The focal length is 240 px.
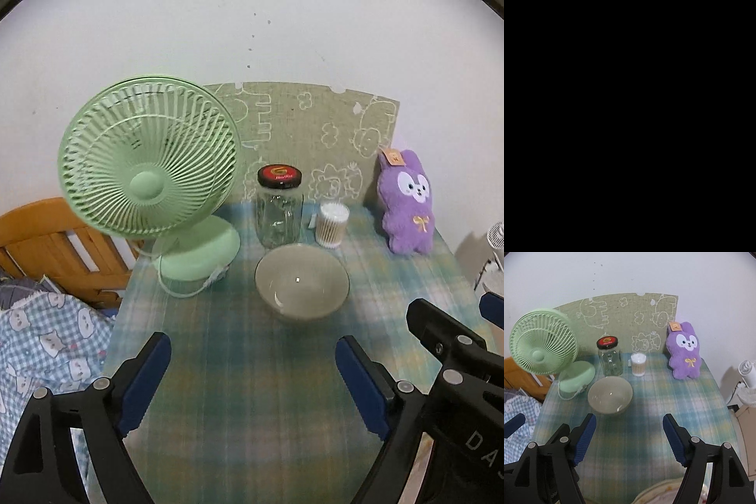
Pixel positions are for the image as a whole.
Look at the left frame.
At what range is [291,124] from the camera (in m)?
0.405

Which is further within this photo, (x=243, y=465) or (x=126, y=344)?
(x=126, y=344)

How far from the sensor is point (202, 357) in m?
0.300

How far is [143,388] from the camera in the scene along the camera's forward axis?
0.245ft

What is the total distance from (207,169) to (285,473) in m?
0.356

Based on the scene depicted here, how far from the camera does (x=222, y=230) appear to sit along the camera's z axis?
456mm

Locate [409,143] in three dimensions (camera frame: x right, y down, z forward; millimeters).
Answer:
(346, -248, 406)

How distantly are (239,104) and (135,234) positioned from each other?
296 mm

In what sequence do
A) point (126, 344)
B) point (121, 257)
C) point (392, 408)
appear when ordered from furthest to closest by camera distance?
point (121, 257) > point (126, 344) > point (392, 408)

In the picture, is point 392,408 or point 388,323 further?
point 388,323

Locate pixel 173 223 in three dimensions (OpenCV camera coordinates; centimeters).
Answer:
(-9.6, -3.6, 28.2)

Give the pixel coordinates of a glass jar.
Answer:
(279,212)

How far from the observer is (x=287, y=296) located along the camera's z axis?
0.344 m

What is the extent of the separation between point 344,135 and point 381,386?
470mm

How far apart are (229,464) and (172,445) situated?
0.246 ft

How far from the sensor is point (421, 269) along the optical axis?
39.1 centimetres

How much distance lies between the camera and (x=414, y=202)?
0.381 m

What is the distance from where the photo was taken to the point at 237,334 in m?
0.323
